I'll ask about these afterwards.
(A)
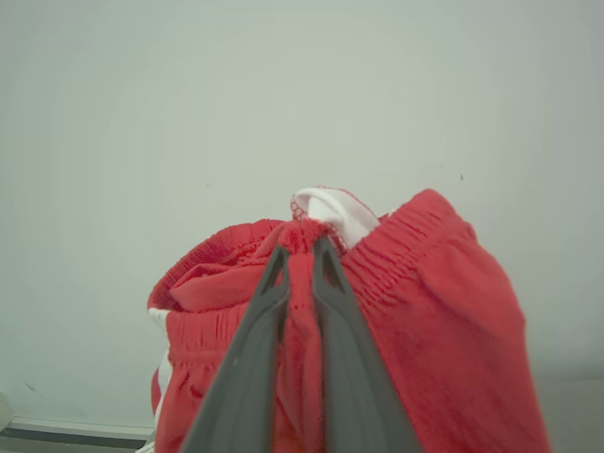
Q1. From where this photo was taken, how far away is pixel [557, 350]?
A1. about 49.5 centimeters

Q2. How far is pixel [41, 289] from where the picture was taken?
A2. about 53.4 centimeters

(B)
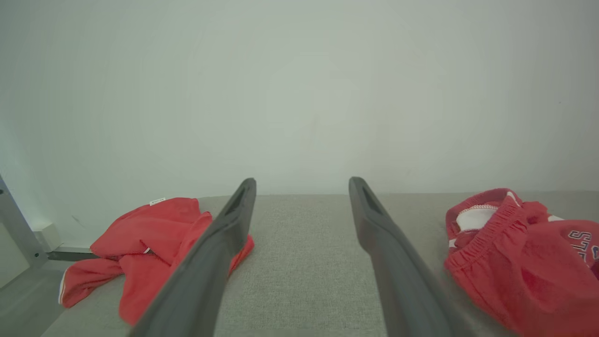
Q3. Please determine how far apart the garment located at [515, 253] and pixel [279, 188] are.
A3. about 52.0 centimeters

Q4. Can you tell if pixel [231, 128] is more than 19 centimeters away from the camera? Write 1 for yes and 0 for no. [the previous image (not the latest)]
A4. 1

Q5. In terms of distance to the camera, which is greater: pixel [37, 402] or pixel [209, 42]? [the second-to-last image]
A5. pixel [37, 402]

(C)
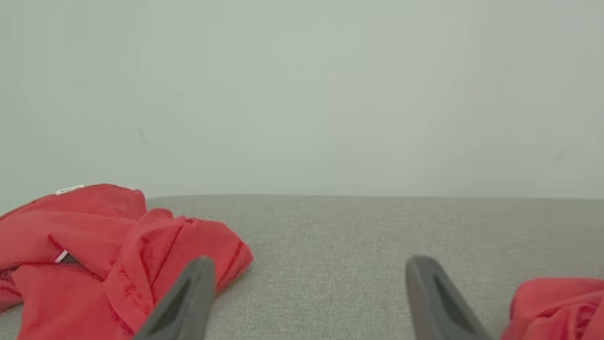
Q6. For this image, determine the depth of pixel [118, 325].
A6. about 27.4 centimeters

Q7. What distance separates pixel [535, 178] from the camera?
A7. about 65.0 centimeters

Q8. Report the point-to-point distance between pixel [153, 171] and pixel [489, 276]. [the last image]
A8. about 51.4 centimeters

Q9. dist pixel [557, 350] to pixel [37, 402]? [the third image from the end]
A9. about 106.5 centimeters

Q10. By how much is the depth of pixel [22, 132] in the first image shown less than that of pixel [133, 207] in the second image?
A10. 23.1 centimeters

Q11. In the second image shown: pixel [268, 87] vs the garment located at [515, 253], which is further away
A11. pixel [268, 87]

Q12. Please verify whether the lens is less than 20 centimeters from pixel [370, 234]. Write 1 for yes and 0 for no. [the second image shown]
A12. 1

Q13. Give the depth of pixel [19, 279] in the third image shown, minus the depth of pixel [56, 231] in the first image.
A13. -17.6 centimeters

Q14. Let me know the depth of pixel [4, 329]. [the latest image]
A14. about 32.2 centimeters

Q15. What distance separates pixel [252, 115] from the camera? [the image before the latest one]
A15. about 57.9 centimeters

